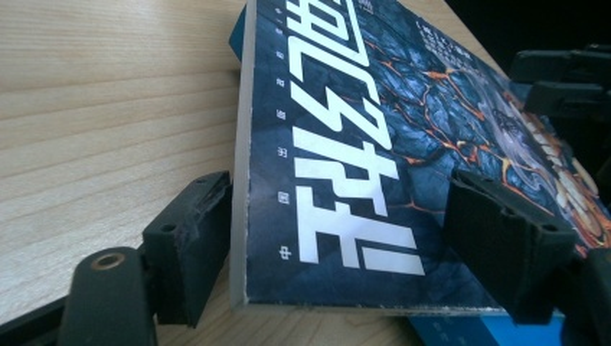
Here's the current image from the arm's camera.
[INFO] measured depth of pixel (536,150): 199 mm.
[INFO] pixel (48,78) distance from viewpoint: 112 mm.
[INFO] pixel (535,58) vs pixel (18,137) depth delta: 163 mm.
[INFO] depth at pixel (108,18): 139 mm.
